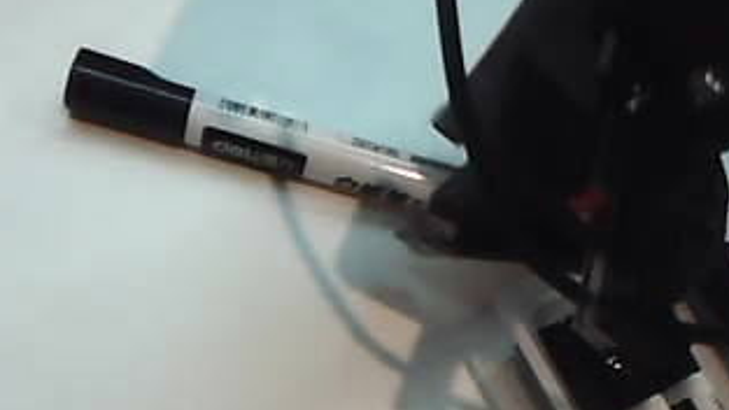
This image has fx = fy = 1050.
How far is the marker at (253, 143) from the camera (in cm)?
29.5
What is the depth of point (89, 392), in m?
0.26
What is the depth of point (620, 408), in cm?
28.4
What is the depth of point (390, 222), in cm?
30.0
